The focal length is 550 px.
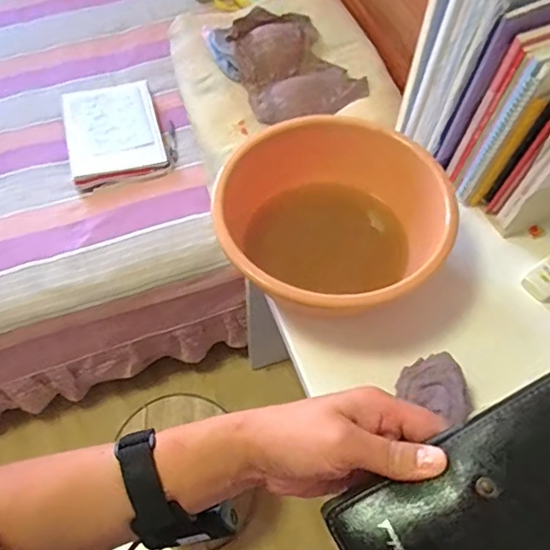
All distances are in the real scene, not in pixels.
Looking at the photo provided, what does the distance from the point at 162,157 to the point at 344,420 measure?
1.07m

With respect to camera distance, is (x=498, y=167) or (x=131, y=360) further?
(x=131, y=360)

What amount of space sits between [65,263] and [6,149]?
419 mm

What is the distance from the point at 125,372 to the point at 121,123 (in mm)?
615

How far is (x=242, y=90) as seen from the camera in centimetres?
124.3

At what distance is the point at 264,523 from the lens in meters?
1.29

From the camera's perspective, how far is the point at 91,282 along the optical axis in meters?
1.16

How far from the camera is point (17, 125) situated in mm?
1414

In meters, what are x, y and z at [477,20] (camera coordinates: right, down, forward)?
(0.246, -0.310, 0.730)

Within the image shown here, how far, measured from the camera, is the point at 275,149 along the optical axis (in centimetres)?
83.2

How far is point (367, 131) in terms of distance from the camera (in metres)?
0.82

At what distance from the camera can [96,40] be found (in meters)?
1.58

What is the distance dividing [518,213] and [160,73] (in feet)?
3.22

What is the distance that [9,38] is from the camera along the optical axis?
5.268ft

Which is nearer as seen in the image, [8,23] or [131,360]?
[131,360]

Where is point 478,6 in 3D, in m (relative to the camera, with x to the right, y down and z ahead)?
(0.243, -0.322, 0.720)

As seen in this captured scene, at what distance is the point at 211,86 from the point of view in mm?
1280

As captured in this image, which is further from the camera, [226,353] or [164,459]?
[226,353]

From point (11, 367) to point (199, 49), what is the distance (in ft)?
2.77

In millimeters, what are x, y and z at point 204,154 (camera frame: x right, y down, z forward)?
(-169, -275, 1300)

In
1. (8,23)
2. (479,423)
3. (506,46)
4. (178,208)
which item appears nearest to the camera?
(479,423)

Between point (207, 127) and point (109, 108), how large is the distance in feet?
0.87

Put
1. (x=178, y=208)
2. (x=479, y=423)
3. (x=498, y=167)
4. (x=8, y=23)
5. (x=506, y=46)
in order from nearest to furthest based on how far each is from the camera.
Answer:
(x=479, y=423)
(x=506, y=46)
(x=498, y=167)
(x=178, y=208)
(x=8, y=23)
